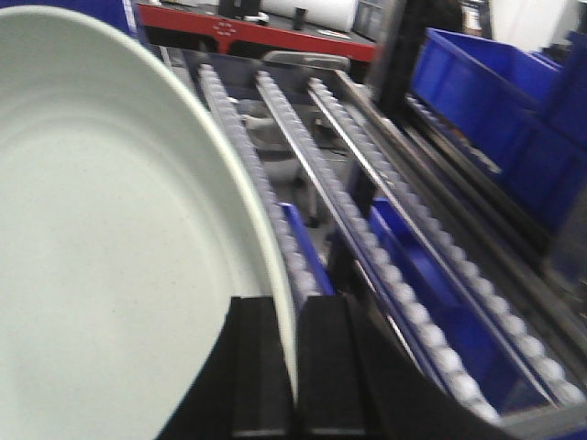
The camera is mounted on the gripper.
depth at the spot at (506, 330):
0.626 m
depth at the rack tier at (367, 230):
0.824 m
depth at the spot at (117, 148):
0.174 m
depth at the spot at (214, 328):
0.153 m
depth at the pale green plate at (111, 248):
0.175 m
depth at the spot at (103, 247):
0.177 m
